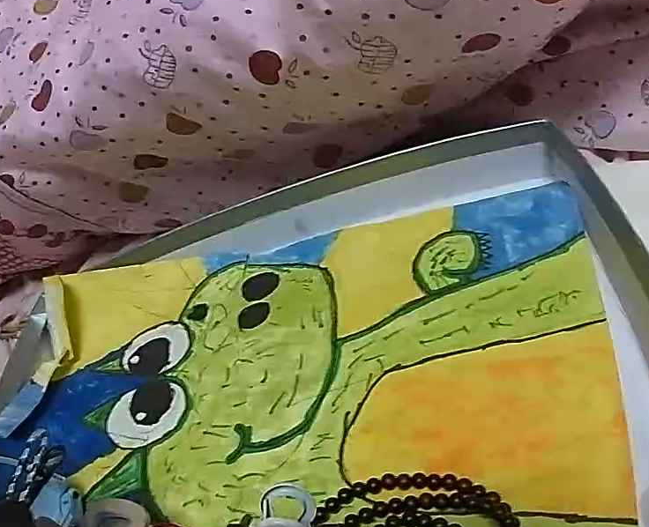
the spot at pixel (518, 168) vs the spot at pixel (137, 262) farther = the spot at pixel (137, 262)
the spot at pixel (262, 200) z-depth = 313 millimeters
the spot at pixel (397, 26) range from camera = 228 millimeters
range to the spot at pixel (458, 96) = 299 millimeters
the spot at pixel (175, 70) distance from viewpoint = 259 millimeters
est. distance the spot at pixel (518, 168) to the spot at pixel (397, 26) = 103 millimeters
